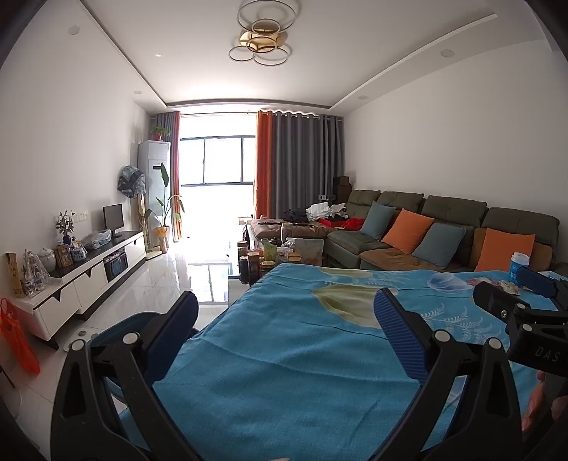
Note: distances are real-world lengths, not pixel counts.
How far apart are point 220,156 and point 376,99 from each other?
2787mm

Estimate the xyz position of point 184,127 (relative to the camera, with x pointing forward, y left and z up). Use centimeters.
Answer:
(335.2, 184.6, 185.7)

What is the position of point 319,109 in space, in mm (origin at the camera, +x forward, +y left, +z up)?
(3381, -593, 2102)

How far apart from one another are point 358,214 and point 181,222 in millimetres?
2773

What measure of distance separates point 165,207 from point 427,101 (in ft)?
12.362

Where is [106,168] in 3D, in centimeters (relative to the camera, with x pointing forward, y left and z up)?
(186.6, 213.1, 73.0)

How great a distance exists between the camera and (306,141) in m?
3.654

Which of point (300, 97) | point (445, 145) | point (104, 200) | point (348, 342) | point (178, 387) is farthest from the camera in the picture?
point (300, 97)

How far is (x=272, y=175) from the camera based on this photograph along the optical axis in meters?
3.636

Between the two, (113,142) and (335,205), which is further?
(335,205)

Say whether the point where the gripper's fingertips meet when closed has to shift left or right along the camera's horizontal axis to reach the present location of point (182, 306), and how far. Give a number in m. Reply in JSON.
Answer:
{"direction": "left", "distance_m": 0.049}

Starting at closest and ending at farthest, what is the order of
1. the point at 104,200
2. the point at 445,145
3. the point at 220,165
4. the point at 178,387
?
1. the point at 178,387
2. the point at 445,145
3. the point at 104,200
4. the point at 220,165

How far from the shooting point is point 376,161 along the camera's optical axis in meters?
2.842

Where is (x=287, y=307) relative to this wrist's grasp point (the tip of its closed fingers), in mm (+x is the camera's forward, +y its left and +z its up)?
(215, -2, -95)

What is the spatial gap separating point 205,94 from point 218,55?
3.972ft

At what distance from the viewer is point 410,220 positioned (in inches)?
68.32

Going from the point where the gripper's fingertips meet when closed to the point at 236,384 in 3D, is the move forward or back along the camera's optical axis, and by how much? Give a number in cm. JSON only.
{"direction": "forward", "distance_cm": 5.1}

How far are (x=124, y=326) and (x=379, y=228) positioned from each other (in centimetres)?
222.4

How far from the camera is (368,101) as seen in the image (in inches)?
110.22

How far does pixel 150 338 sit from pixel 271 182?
3.681 m

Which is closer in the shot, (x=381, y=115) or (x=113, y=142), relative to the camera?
(x=113, y=142)

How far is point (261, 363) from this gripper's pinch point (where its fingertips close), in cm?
14.8

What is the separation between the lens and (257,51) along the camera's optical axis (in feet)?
5.030

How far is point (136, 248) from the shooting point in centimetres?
216.9

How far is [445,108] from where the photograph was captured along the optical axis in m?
1.493

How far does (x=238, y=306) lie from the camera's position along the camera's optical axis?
344 mm

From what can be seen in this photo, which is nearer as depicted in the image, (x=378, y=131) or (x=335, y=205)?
(x=378, y=131)
